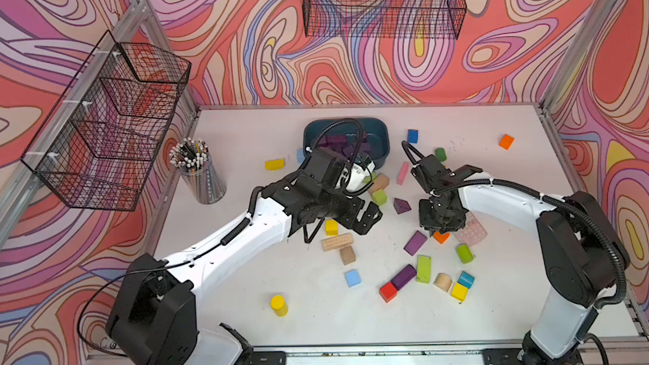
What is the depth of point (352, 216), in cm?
72.3
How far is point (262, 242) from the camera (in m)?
0.53
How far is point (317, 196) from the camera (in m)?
0.63
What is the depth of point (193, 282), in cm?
43.6
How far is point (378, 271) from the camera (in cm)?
88.3
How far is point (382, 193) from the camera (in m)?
1.01
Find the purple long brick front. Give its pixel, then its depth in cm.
(408, 272), 86.1 cm
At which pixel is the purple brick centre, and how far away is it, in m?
(418, 240), 0.926 m
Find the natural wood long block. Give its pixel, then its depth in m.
(345, 239), 0.921 m
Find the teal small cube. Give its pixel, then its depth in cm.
(467, 280), 84.5 cm
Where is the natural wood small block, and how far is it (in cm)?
(348, 255), 88.4 cm
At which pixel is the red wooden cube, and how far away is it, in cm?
(388, 291), 84.1 cm
